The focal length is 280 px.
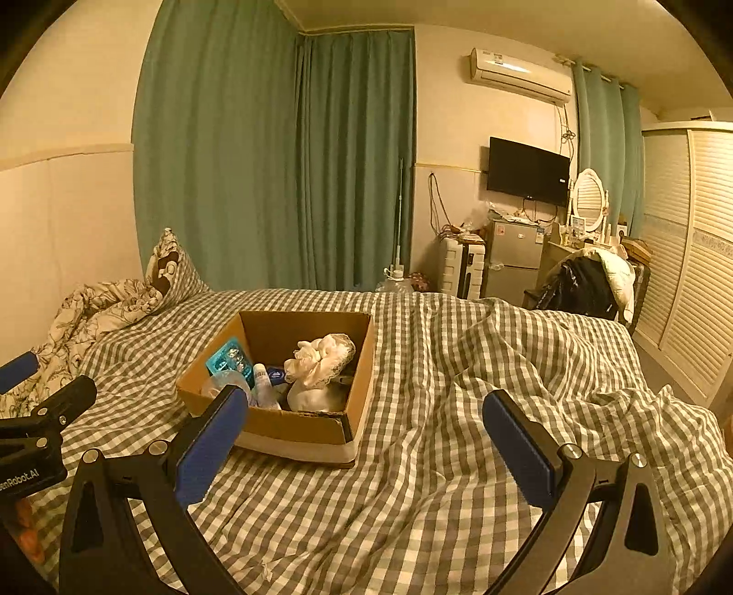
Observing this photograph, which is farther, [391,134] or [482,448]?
[391,134]

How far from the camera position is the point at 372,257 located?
7.633 feet

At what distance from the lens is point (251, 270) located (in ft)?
5.056

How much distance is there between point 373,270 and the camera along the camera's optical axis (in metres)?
2.370

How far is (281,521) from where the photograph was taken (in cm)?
22.4

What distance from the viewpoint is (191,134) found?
2.835 feet

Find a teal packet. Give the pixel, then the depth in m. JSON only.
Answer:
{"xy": [227, 359], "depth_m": 0.367}

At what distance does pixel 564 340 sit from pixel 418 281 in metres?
1.641

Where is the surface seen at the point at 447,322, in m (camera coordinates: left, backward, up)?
(-0.152, -0.514, -0.029)

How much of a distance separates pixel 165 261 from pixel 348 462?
614 millimetres

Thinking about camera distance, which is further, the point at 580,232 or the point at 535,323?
the point at 580,232

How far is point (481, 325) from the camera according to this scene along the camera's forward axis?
1.434 feet

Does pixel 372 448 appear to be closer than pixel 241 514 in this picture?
No

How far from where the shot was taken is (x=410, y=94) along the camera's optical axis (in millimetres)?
1740

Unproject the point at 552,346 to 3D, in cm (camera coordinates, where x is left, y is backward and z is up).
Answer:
(-28.8, -36.5, -6.1)

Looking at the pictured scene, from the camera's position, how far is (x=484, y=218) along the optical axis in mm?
1993

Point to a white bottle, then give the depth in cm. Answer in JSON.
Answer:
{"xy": [262, 382], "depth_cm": 37.5}

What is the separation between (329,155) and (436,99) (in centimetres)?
99.1

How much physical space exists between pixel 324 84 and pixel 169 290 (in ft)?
7.301
